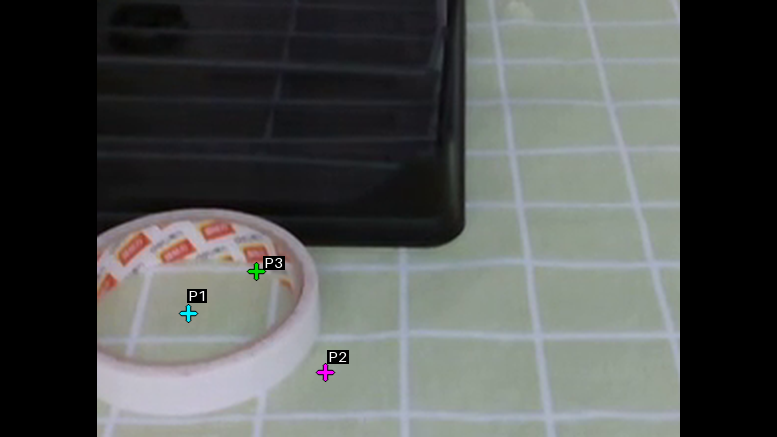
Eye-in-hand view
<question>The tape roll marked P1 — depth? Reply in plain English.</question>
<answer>Approximately 41.3 centimetres.</answer>
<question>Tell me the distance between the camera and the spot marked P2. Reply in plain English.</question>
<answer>Roughly 38.6 centimetres.</answer>
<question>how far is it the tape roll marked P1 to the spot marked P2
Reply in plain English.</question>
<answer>I'd say 5.7 centimetres.</answer>
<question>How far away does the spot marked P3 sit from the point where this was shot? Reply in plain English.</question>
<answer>It's about 42.9 centimetres away.</answer>
